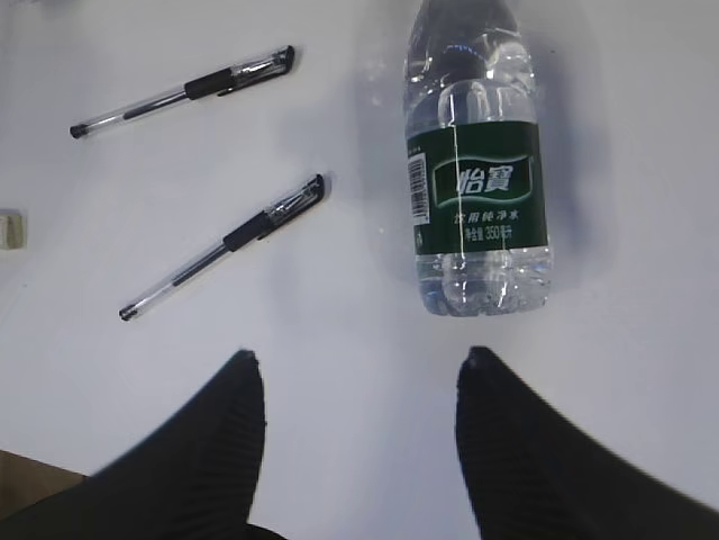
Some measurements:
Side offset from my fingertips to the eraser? left 21.7 centimetres
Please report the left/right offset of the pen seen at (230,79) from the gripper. left 6.6 centimetres
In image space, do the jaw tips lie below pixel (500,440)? no
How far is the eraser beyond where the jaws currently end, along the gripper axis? approximately 23.9 centimetres
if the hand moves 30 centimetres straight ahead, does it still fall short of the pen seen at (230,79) no
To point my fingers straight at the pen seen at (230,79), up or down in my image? up
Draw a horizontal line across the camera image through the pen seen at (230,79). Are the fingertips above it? no
